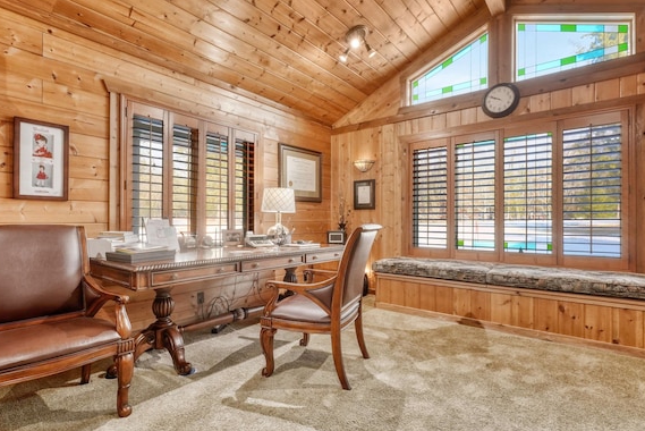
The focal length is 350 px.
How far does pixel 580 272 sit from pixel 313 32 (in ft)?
11.0

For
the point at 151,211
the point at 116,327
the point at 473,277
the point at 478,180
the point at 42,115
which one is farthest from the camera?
the point at 478,180

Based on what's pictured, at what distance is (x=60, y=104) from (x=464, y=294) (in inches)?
151

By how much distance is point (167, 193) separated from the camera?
306cm

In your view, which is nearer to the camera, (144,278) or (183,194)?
(144,278)

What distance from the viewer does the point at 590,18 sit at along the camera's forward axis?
3606 mm

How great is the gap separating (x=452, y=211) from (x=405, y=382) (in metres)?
2.59

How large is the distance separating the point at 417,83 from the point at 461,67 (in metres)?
0.55

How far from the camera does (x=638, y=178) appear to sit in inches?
130

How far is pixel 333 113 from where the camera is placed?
489cm

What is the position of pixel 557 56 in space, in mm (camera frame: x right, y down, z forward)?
(2412, -1637, 3714)

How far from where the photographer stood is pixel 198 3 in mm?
2748

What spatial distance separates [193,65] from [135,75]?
1.80ft

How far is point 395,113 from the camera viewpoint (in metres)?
4.65

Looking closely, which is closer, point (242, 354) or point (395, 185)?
point (242, 354)

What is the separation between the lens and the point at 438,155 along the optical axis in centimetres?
441

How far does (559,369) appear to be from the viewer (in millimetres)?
2455

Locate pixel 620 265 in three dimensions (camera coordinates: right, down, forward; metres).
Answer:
(2.79, 0.48, 3.37)

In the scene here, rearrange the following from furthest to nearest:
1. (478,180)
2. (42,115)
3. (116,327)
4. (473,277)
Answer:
(478,180) → (473,277) → (42,115) → (116,327)

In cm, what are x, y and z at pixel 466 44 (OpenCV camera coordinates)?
(172, -204, 429)

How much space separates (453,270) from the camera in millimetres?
3610

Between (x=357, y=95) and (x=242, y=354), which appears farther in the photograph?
(x=357, y=95)

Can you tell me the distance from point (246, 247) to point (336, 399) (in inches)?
60.5
